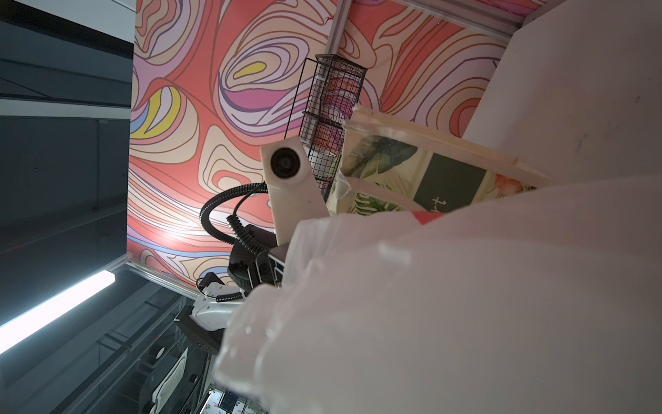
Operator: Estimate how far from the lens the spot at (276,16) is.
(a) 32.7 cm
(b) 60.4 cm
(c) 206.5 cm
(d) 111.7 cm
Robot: b
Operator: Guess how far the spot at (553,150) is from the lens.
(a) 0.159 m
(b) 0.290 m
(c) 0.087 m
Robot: b
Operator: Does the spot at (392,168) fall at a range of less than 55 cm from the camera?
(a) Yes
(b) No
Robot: a
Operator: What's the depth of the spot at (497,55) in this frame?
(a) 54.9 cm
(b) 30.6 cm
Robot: a
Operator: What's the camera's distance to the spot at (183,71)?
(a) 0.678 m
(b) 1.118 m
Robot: a
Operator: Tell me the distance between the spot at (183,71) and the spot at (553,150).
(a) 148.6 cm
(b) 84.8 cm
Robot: b
